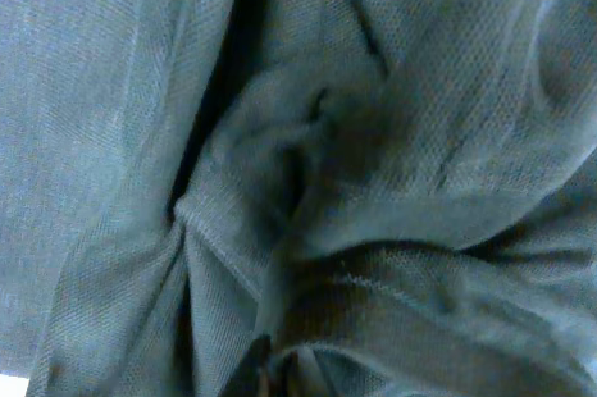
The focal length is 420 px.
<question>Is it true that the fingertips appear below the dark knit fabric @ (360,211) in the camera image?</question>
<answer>yes</answer>
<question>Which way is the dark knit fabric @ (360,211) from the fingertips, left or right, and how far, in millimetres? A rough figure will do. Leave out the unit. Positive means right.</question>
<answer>+19</answer>
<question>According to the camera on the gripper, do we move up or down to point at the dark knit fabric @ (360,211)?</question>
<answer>up</answer>
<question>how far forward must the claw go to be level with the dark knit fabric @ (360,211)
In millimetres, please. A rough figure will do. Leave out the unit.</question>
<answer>19</answer>
